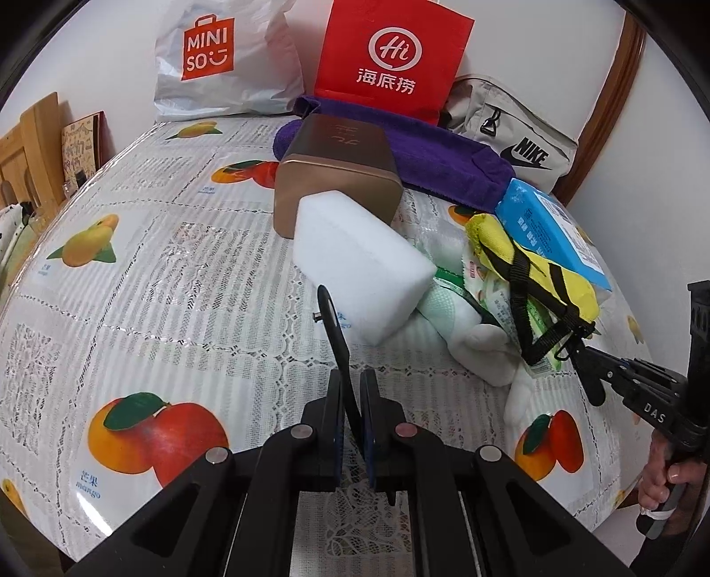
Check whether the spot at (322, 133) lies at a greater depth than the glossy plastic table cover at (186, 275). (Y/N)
Y
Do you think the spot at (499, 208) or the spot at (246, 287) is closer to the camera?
The spot at (246, 287)
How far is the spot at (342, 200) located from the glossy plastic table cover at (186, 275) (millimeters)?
107 mm
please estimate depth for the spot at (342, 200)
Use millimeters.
142 mm
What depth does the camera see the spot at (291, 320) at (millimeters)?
150 mm
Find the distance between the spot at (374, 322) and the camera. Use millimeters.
143 mm
